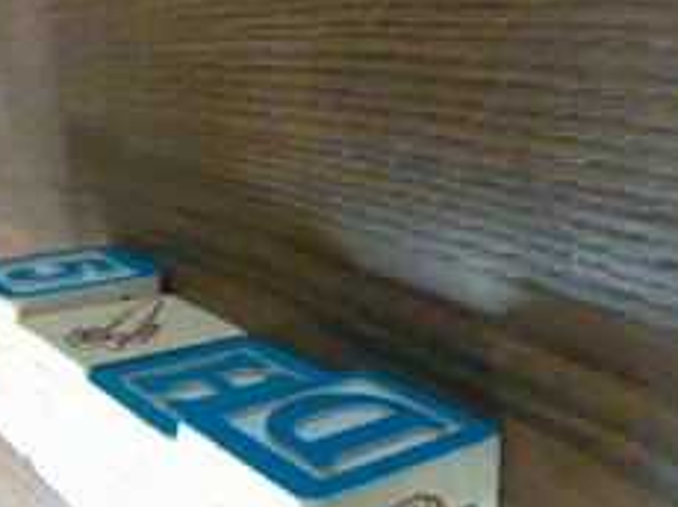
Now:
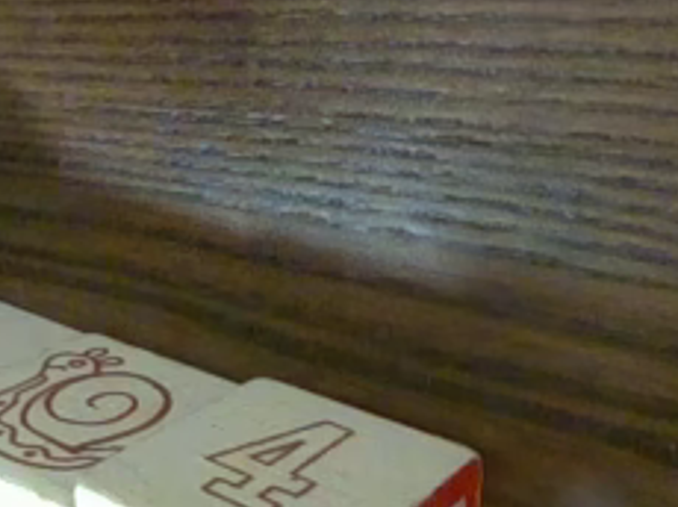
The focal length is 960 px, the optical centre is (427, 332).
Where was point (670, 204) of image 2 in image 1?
[617, 243]
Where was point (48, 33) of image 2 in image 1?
[228, 78]
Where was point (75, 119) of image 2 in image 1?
[238, 145]
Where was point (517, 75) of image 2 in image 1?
[518, 129]
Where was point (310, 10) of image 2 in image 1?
[389, 70]
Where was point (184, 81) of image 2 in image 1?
[307, 120]
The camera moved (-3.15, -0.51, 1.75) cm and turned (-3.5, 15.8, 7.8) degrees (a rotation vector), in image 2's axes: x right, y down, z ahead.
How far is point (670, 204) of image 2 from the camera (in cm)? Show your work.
Same point in image 1: (617, 243)
Lens distortion: small
Without the rotation = (617, 243) rotated by (3.5, -15.8, -7.8) degrees = (333, 178)
Disparity in x = 333 − 670 = -337 px
Pixels from centre = 333 − 427 = -94 px
Depth = (focal length × move right − pixels from centre × move ahead) ÷ disparity = (960 × (-3.15) − (-94) × 1.75) ÷ (-337) = (-3024 − (-164.5)) ÷ (-337) = -2859.5 ÷ (-337) = 8.5 cm
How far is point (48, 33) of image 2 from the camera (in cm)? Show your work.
Same point in image 1: (228, 78)
Lens distortion: small
Without the rotation = (228, 78) rotated by (3.5, -15.8, -7.8) degrees = (-123, 35)
Disparity in x = -123 − 48 = -171 px
Pixels from centre = -123 − 427 = -550 px
Depth = (focal length × move right − pixels from centre × move ahead) ÷ disparity = (960 × (-3.15) − (-550) × 1.75) ÷ (-171) = (-3024 − (-962.5)) ÷ (-171) = -2061.5 ÷ (-171) = 12.1 cm
